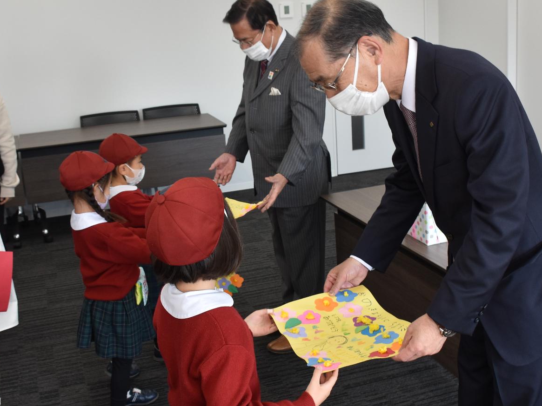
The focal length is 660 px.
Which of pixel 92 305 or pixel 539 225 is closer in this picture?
pixel 539 225

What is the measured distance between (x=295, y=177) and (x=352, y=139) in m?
3.89

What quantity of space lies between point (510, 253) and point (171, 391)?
0.86m

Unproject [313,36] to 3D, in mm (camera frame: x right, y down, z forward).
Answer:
(99, -393, 1546)

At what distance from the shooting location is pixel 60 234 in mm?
5475

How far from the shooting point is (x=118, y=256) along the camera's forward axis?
253 centimetres

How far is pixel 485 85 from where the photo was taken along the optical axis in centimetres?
141

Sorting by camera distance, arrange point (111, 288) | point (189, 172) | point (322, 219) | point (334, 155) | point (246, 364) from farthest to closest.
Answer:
point (334, 155)
point (189, 172)
point (322, 219)
point (111, 288)
point (246, 364)

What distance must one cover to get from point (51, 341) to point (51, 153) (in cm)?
198

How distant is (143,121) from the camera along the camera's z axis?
5.83 m

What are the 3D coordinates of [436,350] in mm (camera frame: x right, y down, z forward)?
(377, 335, 1519)

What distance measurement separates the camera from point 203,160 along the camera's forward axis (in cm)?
548

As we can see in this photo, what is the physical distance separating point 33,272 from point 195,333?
3537 millimetres

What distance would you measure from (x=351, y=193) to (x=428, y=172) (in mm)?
1648

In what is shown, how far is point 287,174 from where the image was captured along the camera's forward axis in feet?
9.20

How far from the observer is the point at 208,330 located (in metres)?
1.46

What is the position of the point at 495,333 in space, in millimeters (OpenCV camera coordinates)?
(518, 302, 1544)

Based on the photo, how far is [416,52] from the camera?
154cm

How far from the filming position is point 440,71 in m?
1.49

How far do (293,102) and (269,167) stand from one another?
0.37 metres

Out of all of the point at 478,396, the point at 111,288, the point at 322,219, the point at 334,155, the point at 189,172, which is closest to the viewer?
the point at 478,396

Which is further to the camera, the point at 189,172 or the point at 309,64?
the point at 189,172

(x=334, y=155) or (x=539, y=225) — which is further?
(x=334, y=155)
